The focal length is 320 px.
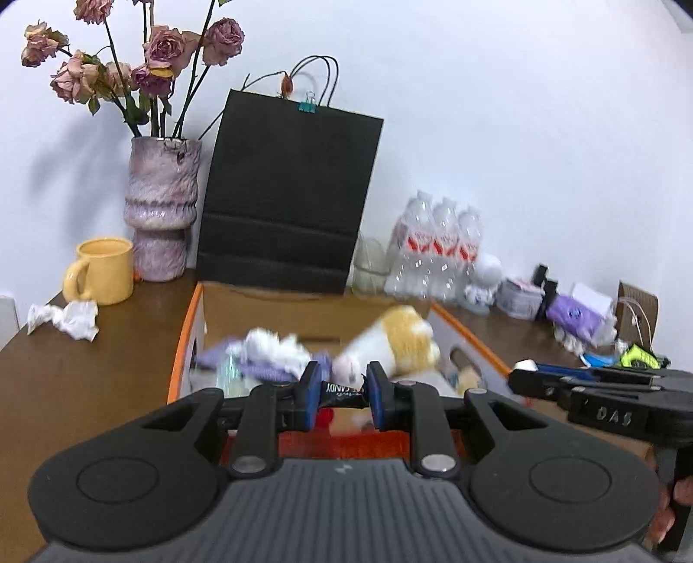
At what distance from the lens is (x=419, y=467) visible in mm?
58

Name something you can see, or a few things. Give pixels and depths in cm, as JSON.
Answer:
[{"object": "dark brown wood table", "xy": [87, 381], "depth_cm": 24.8}]

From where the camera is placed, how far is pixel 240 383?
24.2 cm

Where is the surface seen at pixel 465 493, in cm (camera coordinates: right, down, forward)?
(2.3, 3.9, 5.0)

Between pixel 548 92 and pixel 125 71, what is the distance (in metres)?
0.925

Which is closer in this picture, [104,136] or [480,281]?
[104,136]

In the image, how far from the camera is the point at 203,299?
0.371 m

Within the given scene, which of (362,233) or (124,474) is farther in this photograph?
(362,233)

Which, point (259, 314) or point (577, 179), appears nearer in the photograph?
point (259, 314)

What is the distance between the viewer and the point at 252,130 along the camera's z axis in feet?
1.446

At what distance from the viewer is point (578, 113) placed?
631mm

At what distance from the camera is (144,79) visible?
0.287 metres

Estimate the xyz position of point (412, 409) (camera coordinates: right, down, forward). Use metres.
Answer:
(0.019, 0.034, 0.086)

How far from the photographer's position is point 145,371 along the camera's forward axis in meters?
0.296

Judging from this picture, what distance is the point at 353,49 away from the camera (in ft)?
1.635

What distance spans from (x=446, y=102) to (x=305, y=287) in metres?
0.481

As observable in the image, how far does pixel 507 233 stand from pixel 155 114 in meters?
0.792

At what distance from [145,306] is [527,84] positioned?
0.927m
